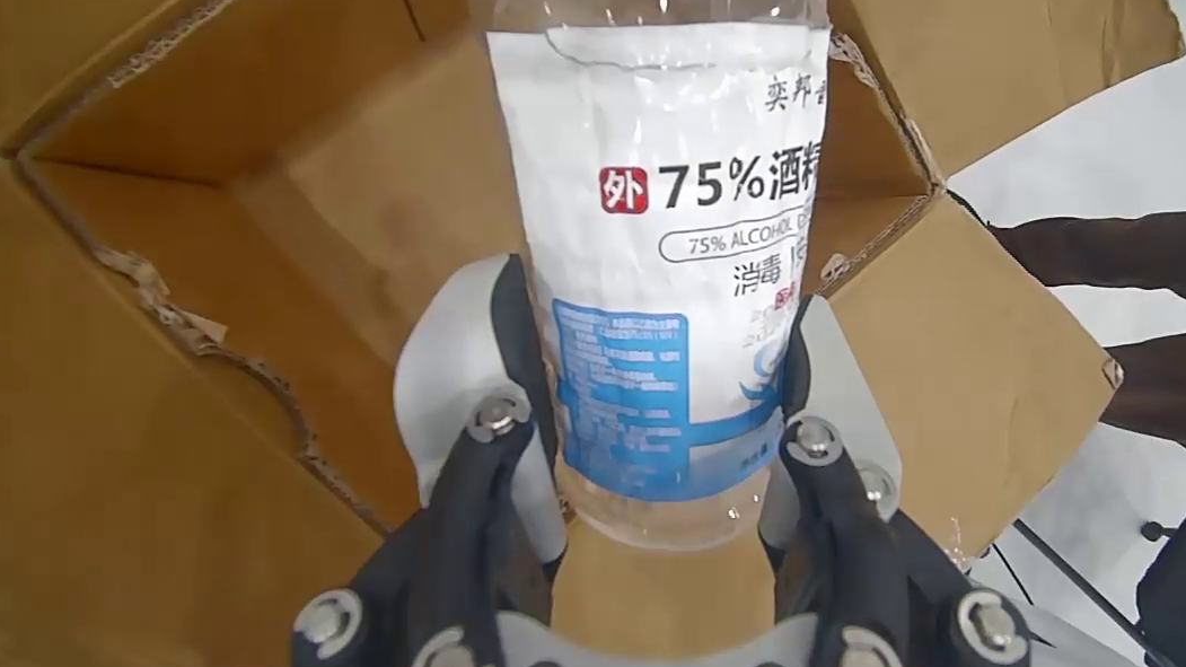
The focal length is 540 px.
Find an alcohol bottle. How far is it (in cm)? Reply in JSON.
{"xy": [647, 45], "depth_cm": 7.6}
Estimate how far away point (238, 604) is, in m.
0.148
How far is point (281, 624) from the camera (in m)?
0.155
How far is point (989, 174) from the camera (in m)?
1.274
